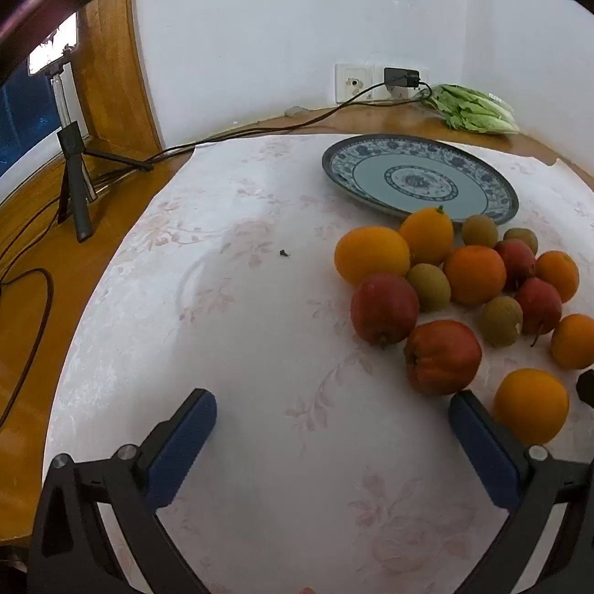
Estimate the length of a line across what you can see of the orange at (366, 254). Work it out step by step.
Physical size ~ 3.7 cm
Opposite edges: (334, 261), (407, 246)
Size in pixels = sqrt((407 - 334)**2 + (261 - 246)**2) = 75 px
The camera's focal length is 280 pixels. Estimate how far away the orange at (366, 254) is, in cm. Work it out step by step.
Depth = focal length * physical size / size in pixels = 280 * 3.7 / 75 = 13.8 cm
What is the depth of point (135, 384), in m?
0.113
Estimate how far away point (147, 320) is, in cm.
13.6
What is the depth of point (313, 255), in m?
0.165
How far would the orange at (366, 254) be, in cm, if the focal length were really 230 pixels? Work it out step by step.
Depth = focal length * physical size / size in pixels = 230 * 3.7 / 75 = 11.3 cm
